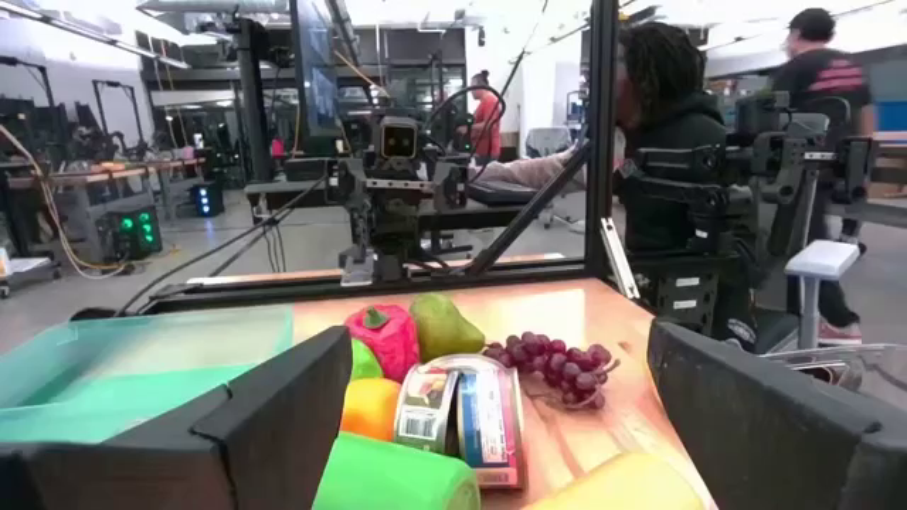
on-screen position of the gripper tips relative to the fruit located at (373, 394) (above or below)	above
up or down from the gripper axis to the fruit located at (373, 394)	down
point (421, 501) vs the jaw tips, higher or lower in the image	lower
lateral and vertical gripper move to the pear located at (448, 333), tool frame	left: 0.8 in, down: 7.5 in
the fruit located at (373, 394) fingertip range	10.4 in
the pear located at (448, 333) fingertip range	15.6 in
